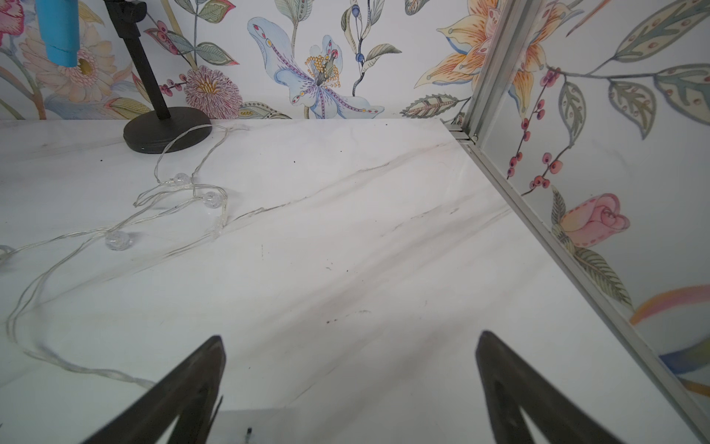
sideways + vertical offset from gripper axis to the black stand @ (x=166, y=132)
It may not be in the frame, in which case answer 'None'. Left: 24.9 centimeters; up: 2.8 centimeters
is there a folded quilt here No
